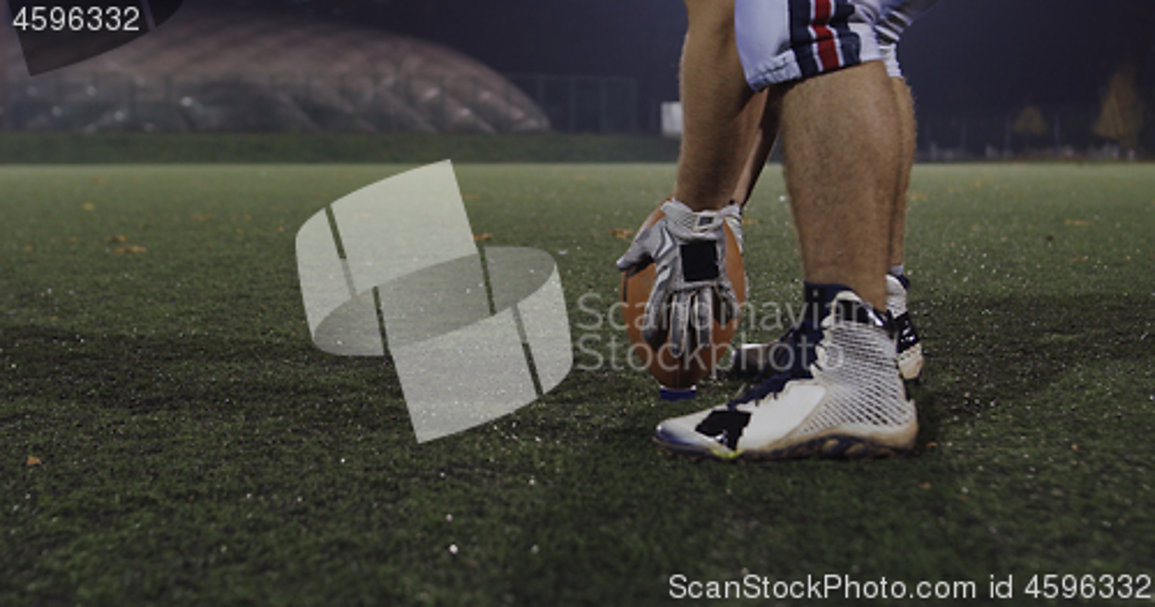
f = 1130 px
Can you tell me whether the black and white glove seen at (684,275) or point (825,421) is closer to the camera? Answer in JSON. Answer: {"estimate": "point (825,421)"}
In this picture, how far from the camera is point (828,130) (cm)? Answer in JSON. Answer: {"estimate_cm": 123.0}
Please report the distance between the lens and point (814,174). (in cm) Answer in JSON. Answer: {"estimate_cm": 123.9}
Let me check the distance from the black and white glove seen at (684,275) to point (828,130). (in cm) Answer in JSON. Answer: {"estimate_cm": 27.3}
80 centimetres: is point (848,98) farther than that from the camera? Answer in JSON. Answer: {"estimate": true}
